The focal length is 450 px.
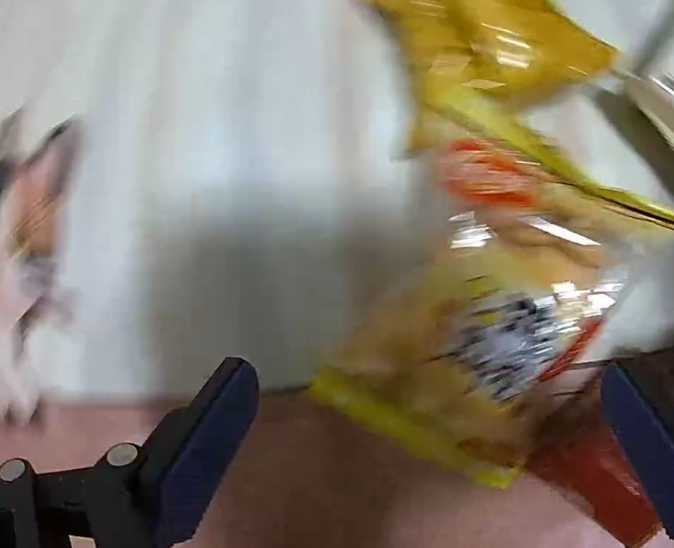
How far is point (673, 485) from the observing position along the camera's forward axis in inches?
2.23

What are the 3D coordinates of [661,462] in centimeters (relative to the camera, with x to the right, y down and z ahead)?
(5.8, 3.8, 6.3)

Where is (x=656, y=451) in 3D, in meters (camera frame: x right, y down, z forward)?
(0.059, 0.037, 0.065)

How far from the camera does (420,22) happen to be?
0.163m

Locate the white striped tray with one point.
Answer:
(191, 87)

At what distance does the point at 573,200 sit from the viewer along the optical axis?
149 mm

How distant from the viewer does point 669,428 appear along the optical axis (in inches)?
2.51

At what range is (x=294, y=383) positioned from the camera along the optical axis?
7.10 inches

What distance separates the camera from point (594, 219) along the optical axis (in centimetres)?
14.7

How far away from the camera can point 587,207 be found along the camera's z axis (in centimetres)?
14.8

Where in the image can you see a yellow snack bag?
(497, 307)

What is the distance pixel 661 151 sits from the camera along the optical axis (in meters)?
0.159
